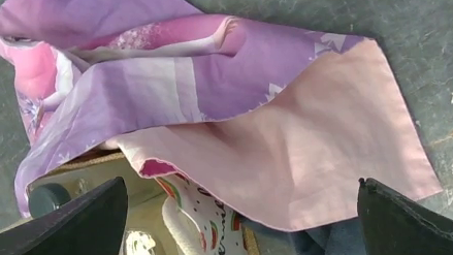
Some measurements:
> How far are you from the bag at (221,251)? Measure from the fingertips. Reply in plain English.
The distance separating the bag from the fingertips is 0.245 m.
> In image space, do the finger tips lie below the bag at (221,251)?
No.
